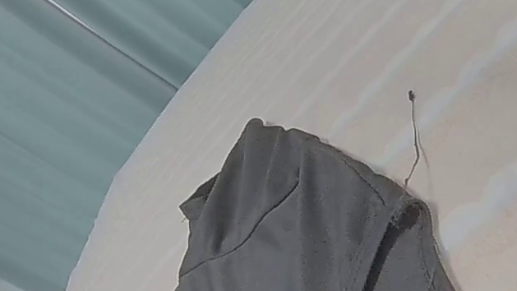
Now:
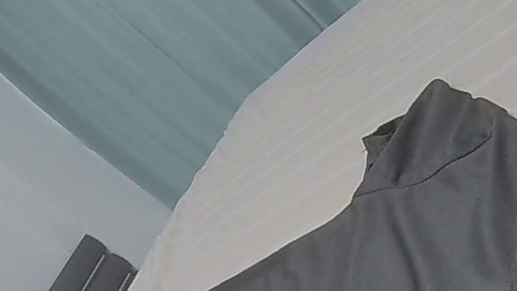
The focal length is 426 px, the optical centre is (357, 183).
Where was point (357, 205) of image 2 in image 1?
[184, 285]
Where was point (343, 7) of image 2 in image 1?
[193, 64]
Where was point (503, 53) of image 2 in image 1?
[319, 72]
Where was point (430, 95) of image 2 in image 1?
[245, 139]
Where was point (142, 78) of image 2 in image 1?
[8, 179]
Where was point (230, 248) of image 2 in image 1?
out of view
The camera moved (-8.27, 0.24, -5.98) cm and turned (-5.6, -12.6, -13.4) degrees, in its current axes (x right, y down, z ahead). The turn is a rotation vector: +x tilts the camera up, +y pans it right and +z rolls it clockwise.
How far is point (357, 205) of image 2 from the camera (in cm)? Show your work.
Match in image 1: (184, 285)
Lens distortion: too large to triangulate
Depth ≈ 44.7 cm
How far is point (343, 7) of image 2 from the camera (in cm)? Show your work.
Match in image 1: (193, 64)
Lens distortion: too large to triangulate
Depth ≈ 169.1 cm
